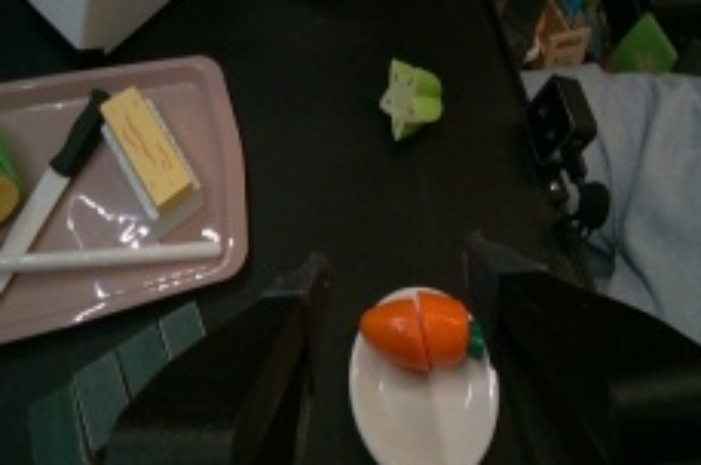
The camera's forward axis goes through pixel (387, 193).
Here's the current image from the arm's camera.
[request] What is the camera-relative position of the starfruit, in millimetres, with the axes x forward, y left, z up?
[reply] (314, -18, 47)
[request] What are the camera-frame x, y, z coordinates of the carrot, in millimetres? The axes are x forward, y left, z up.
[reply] (246, -17, -53)
